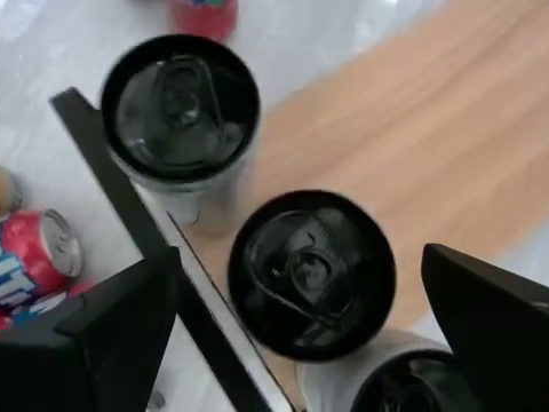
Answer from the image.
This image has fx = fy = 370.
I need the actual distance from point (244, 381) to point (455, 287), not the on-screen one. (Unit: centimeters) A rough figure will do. 8 cm
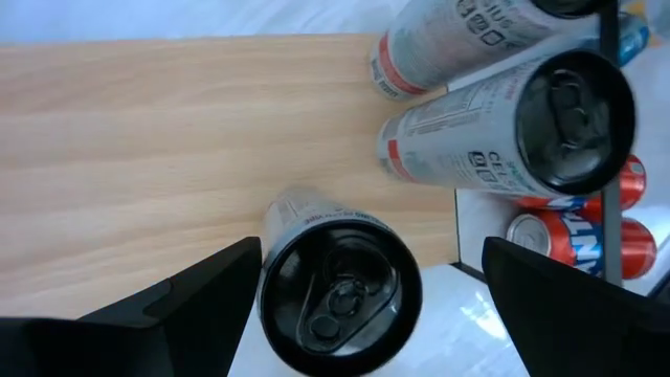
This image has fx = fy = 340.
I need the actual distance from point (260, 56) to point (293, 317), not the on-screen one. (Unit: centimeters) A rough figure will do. 20 cm
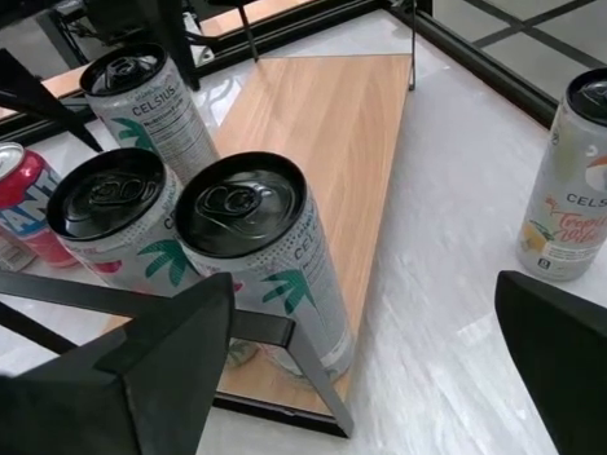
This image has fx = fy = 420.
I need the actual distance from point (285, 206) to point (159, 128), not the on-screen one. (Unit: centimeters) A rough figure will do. 14 cm
